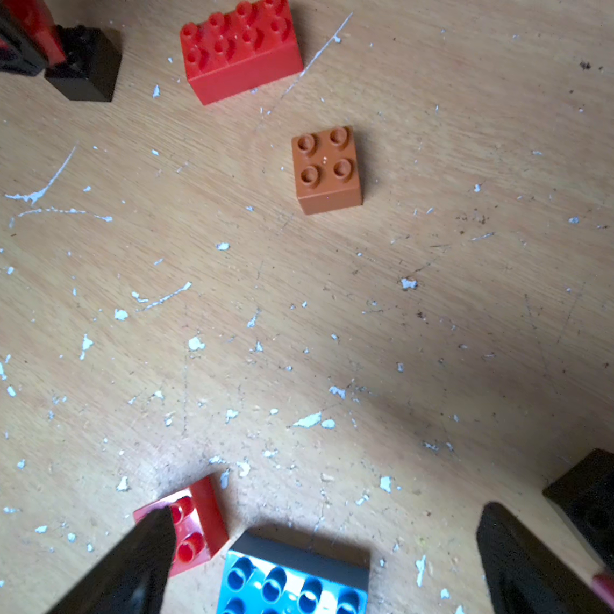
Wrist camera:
> Hauling the little red brick at pixel (196,525) over to the long light blue brick at pixel (292,597), which side of the little red brick at pixel (196,525) is the trailing side, right or left?
left
> If this photo were mirrored horizontally, would the little red brick at pixel (196,525) appear to the right or left of the long light blue brick at pixel (292,597)?
right
